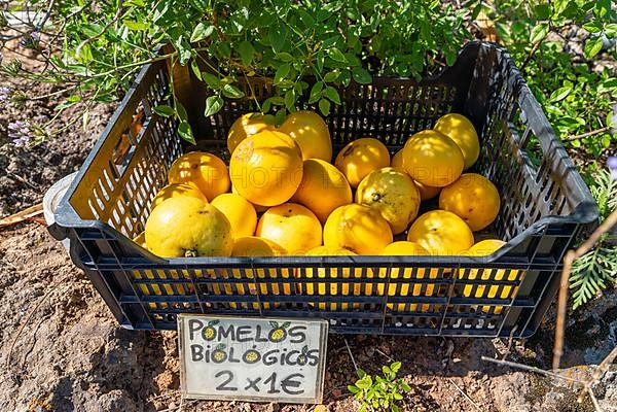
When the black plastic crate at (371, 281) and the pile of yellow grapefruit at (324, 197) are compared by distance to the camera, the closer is the black plastic crate.
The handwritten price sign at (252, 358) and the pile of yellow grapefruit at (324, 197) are 21.2 centimetres apart.
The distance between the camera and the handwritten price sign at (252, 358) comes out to 80.0 centimetres.
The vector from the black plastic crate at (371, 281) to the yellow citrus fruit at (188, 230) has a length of 19.3 centimetres.
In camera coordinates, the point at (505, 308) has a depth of 78.8 centimetres.
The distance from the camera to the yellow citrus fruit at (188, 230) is 75.9 centimetres.
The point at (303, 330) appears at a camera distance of 79.0 centimetres.
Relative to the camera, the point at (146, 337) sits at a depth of 86.1 centimetres.
